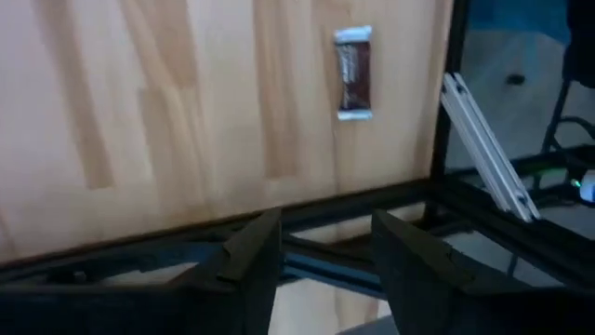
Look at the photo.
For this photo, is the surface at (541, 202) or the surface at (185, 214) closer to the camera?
the surface at (185, 214)

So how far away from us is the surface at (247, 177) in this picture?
25.9 cm

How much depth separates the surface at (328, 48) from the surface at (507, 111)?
121.0 cm

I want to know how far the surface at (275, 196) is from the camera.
27.5 cm

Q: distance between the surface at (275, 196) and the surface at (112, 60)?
16.0 cm

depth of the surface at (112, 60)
19.7 cm

